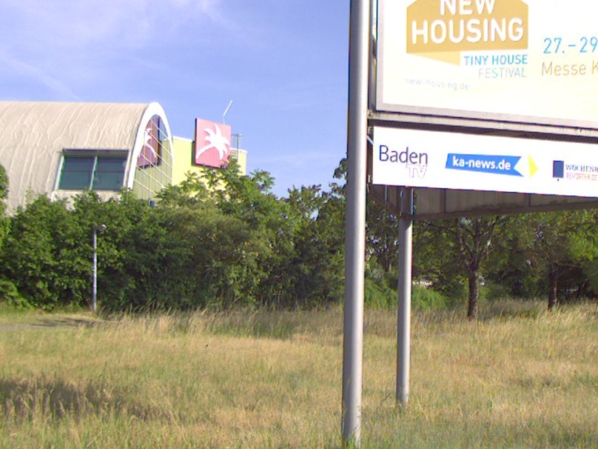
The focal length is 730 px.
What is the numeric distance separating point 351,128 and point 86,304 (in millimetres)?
25423

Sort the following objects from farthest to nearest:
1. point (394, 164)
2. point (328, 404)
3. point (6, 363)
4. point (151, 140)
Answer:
point (151, 140) → point (6, 363) → point (328, 404) → point (394, 164)

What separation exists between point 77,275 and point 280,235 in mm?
13842

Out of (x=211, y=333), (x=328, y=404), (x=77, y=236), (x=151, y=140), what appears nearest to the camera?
(x=328, y=404)

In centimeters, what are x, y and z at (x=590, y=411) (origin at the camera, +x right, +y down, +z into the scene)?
(331, 204, 819)

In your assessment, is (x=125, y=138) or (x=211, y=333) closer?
(x=211, y=333)

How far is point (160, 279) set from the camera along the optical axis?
3279 cm

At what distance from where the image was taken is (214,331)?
1994 cm

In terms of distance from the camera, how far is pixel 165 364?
1276 centimetres

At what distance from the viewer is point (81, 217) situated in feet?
101

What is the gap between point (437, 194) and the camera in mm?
8947

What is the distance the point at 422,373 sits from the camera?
13254mm

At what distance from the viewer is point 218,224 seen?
3704 cm

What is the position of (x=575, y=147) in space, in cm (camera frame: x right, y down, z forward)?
(242, -65, 652)

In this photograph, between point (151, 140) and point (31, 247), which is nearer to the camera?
point (31, 247)

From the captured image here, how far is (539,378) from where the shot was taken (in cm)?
1208

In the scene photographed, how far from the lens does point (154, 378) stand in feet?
37.0

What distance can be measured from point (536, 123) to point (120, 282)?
25.6m

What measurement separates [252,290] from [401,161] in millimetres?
33000

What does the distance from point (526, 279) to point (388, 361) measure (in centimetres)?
5614

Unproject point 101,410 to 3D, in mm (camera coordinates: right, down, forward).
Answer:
(-2075, 1866, 7554)

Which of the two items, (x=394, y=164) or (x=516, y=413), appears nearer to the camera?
(x=394, y=164)

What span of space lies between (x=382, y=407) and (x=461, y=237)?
20.0 m
